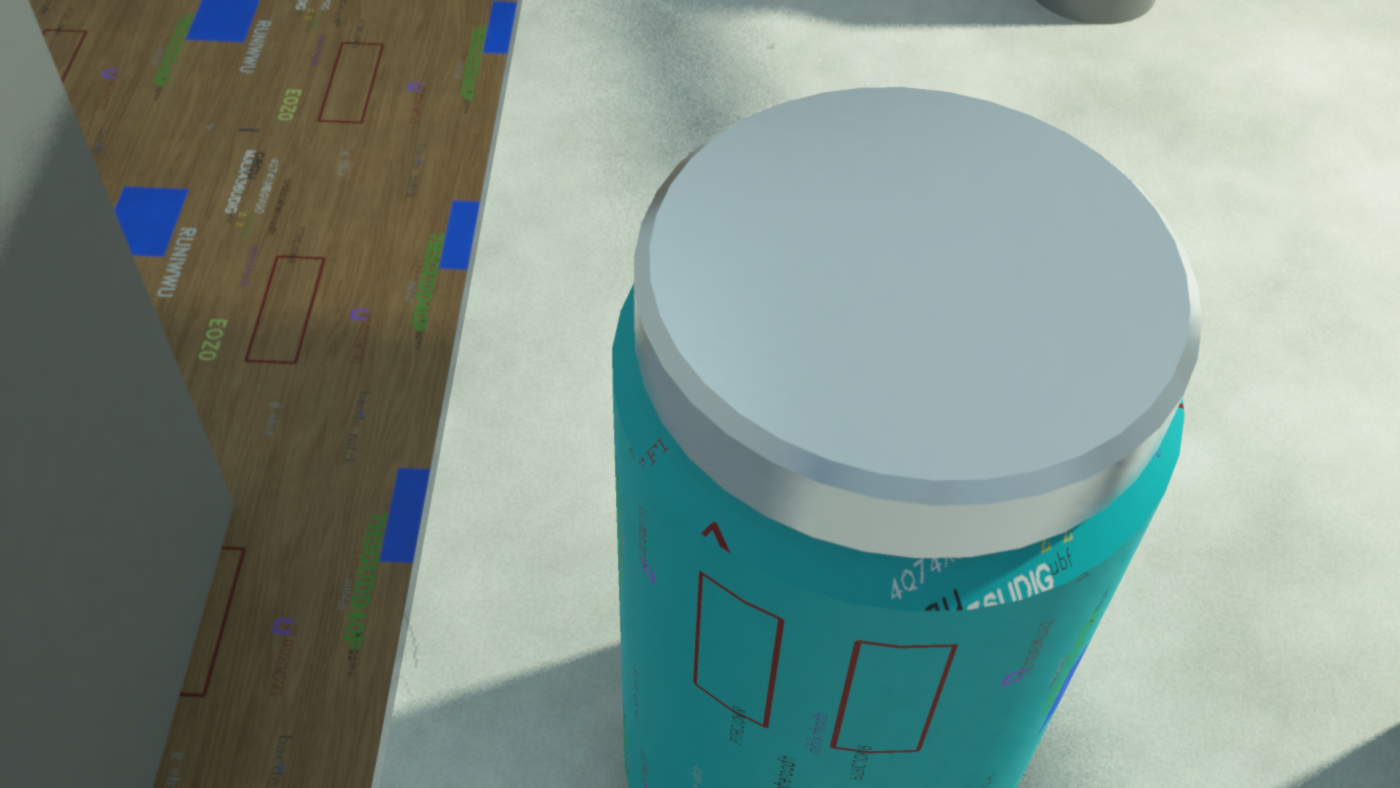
- nearest to cam (the point at (32, 51)|the jar at (884, 440)): the jar at (884, 440)
- the point at (7, 543) vs the point at (895, 655) closest: the point at (895, 655)
- the point at (534, 651) depth from viewpoint: 30.7 cm
